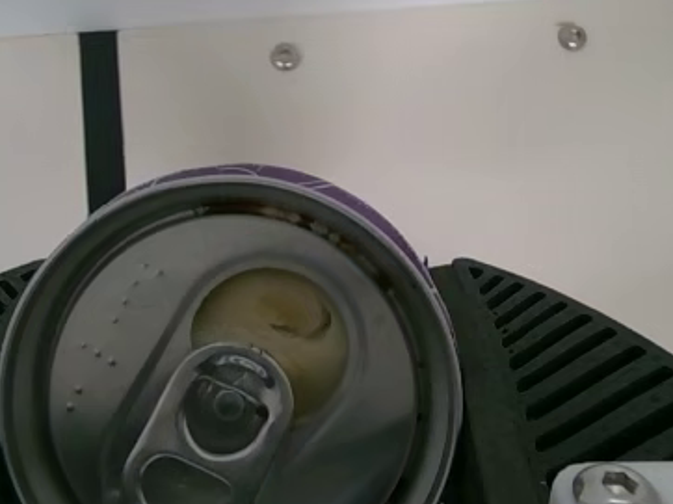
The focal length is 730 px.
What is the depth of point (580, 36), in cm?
34.9
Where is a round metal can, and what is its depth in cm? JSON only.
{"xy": [227, 406], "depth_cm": 8.3}
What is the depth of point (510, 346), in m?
0.094
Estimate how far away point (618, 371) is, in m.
0.085
